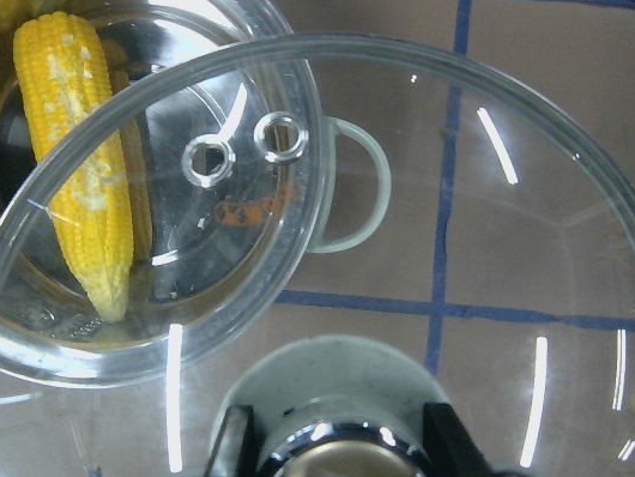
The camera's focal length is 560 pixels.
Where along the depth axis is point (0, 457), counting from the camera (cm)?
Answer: Depth: 18.8 centimeters.
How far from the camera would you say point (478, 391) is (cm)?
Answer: 42.6 centimeters, roughly.
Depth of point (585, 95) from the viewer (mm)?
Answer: It's about 417 millimeters away.
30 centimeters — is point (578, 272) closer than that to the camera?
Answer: Nope.
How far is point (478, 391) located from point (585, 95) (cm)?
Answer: About 23.4 centimeters.
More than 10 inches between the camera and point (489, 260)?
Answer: Yep.
